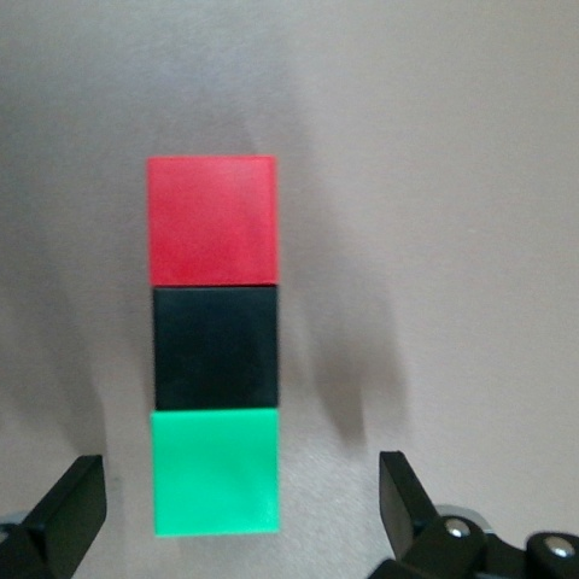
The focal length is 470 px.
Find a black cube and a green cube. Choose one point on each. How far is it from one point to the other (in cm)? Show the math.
Black cube: at (216, 348), depth ≈ 12.4 cm
Green cube: at (216, 472), depth ≈ 12.5 cm
Difference across the image ≈ 3.3 cm
Depth difference = 12.5 - 12.4 = 0.1 cm
Total distance = sqrt(difference across the image^2 + depth difference^2) = sqrt(3.3^2 + 0.1^2) = 3.3 cm
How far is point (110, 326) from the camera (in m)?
0.159
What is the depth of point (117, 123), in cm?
15.7
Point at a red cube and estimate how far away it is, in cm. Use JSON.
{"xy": [214, 218], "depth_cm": 12.2}
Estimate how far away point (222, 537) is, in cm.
16.4
